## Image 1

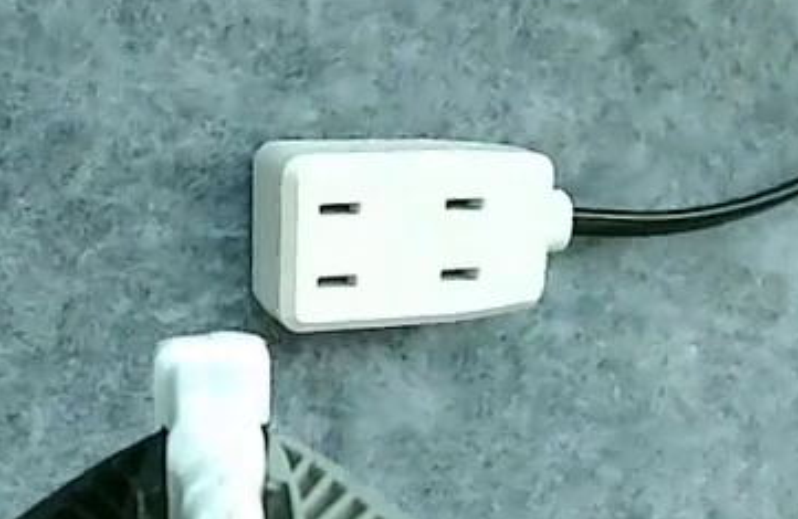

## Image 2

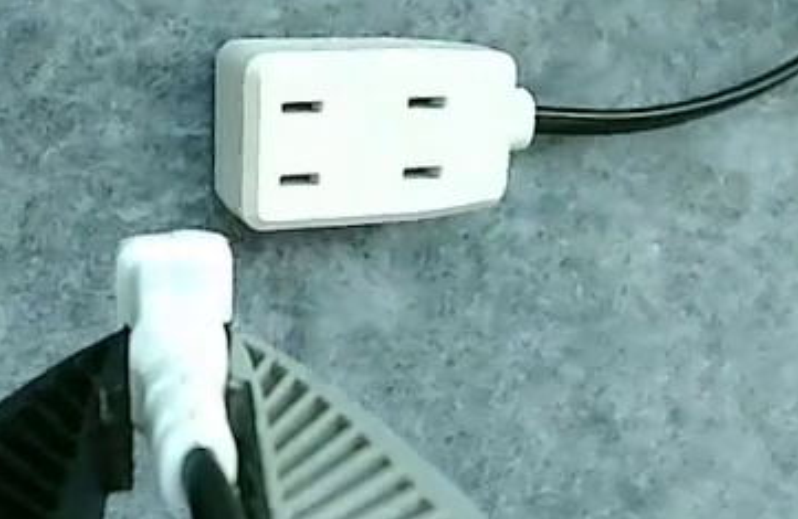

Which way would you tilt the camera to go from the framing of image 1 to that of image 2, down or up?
Down
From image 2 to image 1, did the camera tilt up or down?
Up
